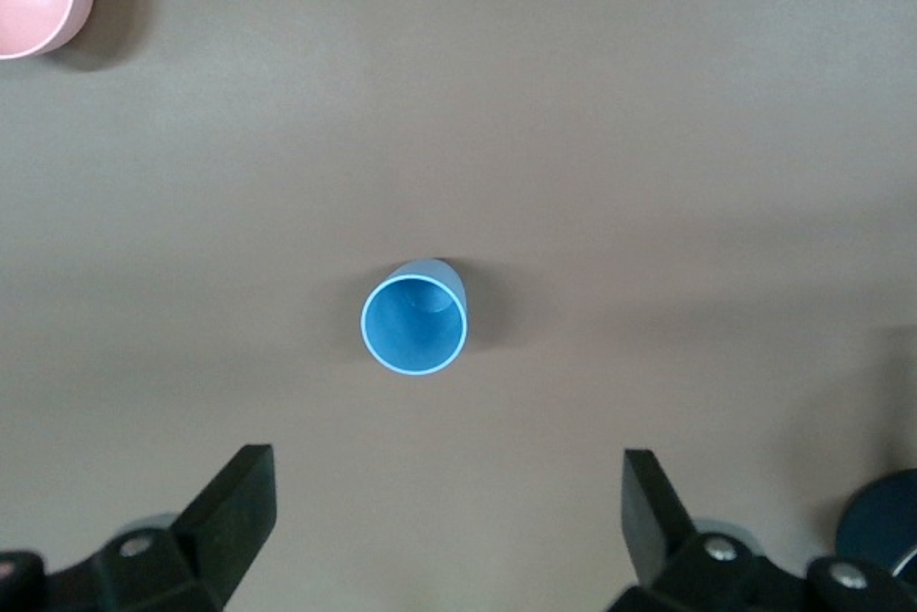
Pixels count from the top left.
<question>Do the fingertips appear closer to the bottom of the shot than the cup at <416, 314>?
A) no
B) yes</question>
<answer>B</answer>
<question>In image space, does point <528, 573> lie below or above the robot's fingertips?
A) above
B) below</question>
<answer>B</answer>
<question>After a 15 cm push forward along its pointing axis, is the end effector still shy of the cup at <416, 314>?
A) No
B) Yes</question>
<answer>B</answer>
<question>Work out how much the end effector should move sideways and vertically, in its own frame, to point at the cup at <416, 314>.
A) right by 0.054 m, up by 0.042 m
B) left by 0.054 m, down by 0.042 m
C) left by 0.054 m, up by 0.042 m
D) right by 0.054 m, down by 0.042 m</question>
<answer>B</answer>
